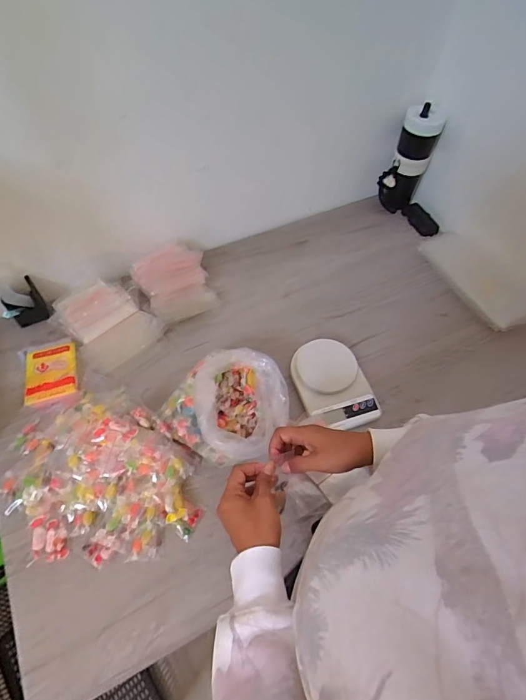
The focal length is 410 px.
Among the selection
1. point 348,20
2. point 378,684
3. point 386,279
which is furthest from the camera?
point 386,279

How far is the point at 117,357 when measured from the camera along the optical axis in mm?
779

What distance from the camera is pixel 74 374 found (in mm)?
752

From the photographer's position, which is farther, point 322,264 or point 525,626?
point 322,264

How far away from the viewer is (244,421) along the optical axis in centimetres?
67.6

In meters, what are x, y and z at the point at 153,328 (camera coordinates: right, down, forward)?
(-0.216, -0.042, 0.800)

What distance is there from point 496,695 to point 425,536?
81 millimetres

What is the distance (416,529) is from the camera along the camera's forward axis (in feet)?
0.800

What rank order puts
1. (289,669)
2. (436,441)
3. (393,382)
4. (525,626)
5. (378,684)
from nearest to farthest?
(525,626) → (378,684) → (436,441) → (289,669) → (393,382)

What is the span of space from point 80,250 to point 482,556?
0.839 m

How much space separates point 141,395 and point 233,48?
1.811ft

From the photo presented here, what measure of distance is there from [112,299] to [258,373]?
1.127 ft

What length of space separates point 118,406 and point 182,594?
0.320 metres

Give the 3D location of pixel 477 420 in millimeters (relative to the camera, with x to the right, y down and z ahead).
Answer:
(158, 52, 299)

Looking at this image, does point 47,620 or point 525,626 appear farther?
point 47,620

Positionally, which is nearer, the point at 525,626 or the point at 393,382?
the point at 525,626

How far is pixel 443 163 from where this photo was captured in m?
0.962

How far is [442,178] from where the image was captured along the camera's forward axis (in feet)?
3.204

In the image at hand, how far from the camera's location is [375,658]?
0.199m

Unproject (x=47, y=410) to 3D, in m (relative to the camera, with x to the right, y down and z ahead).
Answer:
(-0.379, 0.107, 0.716)

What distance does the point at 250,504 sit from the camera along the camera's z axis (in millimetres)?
462

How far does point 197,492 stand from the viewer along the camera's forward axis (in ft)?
2.172

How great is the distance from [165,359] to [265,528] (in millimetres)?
433
